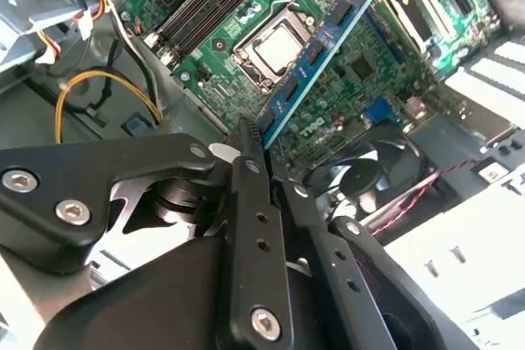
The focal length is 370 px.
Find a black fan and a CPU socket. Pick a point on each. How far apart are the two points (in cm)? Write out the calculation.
Black fan: pixel (369, 182), depth ≈ 27.2 cm
CPU socket: pixel (267, 52), depth ≈ 32.8 cm
Difference in the image plane ≈ 13.3 cm
Depth difference = 32.8 - 27.2 = 5.6 cm
Distance = sqrt(difference in the image plane^2 + depth difference^2) = sqrt(13.3^2 + 5.6^2) = 14.4 cm
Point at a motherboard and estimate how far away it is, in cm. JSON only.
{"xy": [387, 21], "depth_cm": 27.4}
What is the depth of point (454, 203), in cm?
23.0
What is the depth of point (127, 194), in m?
0.096
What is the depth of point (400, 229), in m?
0.244
